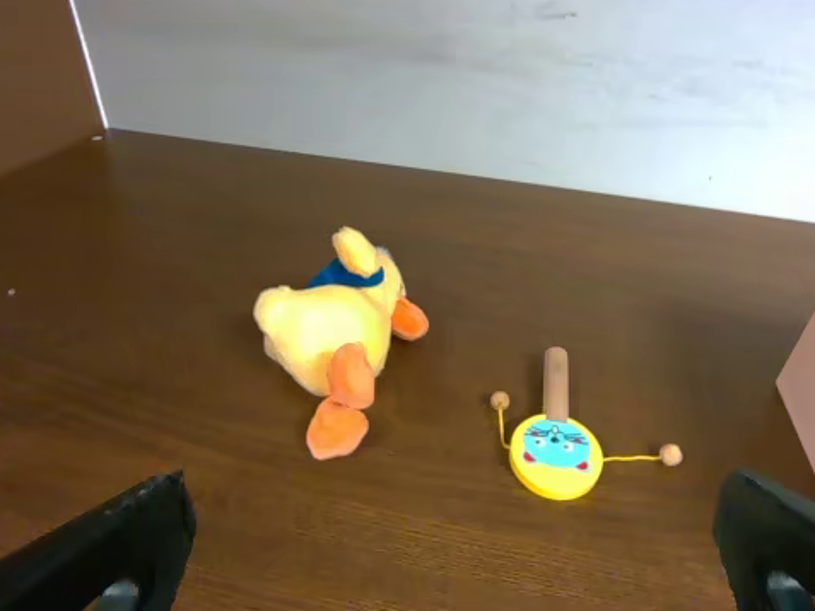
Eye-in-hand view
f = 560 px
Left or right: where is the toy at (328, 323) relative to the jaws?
left

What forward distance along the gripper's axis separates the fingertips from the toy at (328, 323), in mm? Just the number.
199

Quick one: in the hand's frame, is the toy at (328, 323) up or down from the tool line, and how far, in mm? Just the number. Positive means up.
-71

